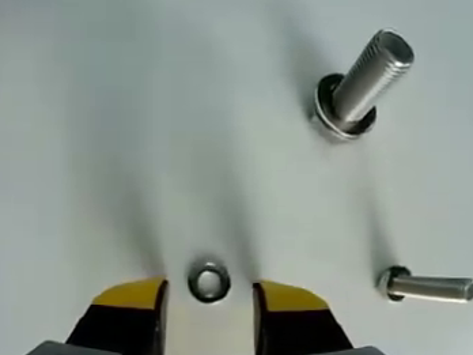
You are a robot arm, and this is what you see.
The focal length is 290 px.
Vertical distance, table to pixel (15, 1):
0.0 inches.
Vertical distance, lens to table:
5.3 inches.
